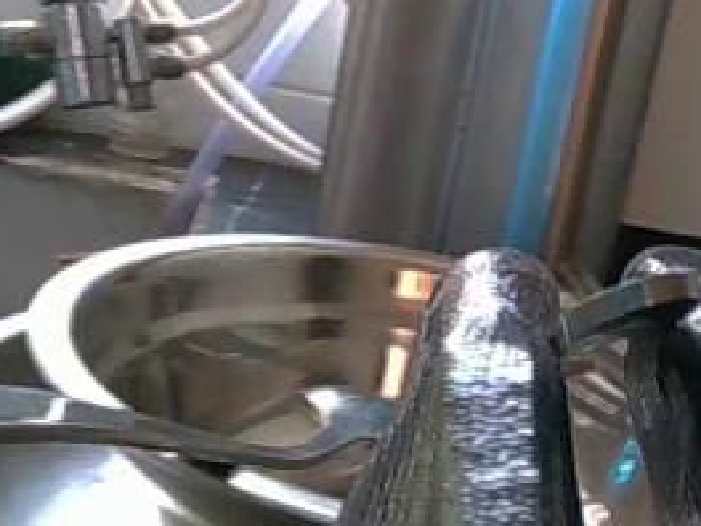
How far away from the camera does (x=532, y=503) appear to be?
63 mm

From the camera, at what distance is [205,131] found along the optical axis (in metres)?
0.602

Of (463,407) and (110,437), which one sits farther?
(110,437)

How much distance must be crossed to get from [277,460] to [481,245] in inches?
7.99

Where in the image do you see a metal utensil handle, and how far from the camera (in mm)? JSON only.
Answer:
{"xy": [641, 298], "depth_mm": 86}

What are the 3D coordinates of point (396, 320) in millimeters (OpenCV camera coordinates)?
(12, 13, 254)

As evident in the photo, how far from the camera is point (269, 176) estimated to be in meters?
0.584

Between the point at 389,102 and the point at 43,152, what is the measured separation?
10.78 inches

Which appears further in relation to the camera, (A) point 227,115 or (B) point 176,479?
(A) point 227,115

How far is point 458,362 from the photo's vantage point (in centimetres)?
7.5

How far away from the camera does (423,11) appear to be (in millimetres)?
362

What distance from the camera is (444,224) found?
37.1 centimetres

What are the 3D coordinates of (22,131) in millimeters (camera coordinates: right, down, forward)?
(-175, -72, 589)

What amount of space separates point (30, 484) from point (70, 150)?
414 mm

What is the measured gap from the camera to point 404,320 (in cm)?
25.4

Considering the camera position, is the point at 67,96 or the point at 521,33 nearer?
the point at 521,33

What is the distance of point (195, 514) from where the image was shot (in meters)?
0.169

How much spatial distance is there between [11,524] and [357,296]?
3.88 inches
